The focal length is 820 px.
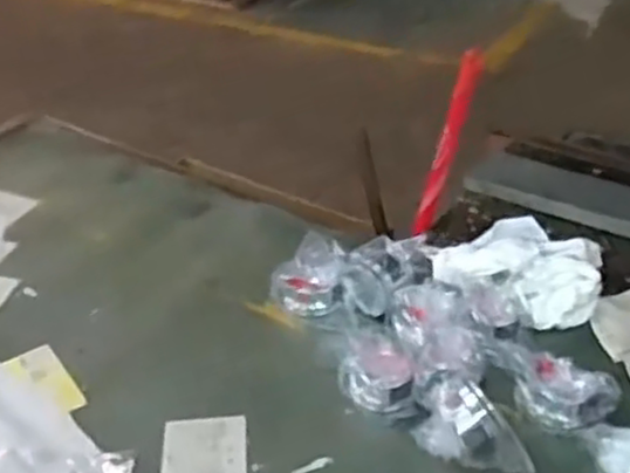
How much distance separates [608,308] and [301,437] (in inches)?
15.33

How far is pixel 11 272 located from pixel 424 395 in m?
0.585

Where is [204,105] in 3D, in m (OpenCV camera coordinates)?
(-0.337, -0.398, 2.491)

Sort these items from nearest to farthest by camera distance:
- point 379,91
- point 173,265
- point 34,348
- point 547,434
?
point 547,434 < point 34,348 < point 173,265 < point 379,91

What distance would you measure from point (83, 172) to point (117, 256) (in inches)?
9.25

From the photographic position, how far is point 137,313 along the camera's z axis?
3.326ft

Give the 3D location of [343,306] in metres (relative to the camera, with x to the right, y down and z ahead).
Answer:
(0.034, 0.083, 0.980)

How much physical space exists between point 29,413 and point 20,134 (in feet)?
2.076

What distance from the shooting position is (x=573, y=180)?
1.162m

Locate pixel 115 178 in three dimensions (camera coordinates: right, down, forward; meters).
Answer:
(-0.306, -0.089, 1.257)

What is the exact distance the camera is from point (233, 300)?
1.037 metres

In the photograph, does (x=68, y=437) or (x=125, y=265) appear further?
(x=125, y=265)

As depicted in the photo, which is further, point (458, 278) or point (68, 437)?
point (458, 278)

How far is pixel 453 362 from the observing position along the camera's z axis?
33.80 inches

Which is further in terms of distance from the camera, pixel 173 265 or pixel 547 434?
pixel 173 265

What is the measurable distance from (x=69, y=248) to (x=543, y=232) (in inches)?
25.50

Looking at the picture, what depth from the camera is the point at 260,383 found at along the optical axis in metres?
0.919

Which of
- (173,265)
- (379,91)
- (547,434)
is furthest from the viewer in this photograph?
(379,91)

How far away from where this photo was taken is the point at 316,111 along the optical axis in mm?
2454

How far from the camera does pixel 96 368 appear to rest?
3.074 ft

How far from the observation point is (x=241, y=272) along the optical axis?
1083mm

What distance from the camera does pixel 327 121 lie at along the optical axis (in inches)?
96.77

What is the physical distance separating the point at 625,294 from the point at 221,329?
487mm
